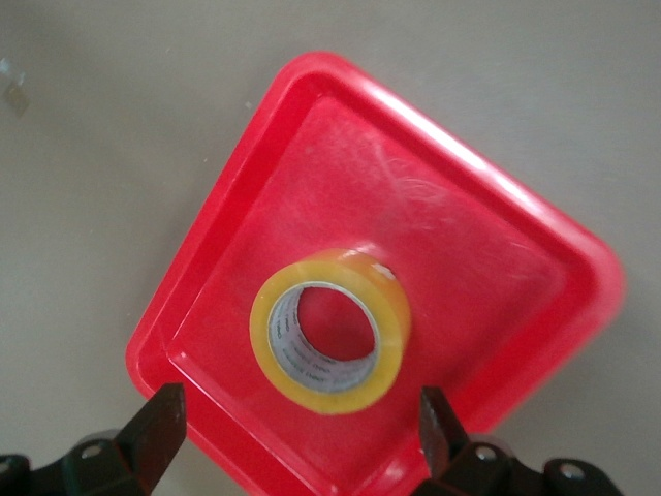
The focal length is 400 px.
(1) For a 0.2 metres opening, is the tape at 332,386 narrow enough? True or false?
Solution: True.
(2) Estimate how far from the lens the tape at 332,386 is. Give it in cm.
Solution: 29.0
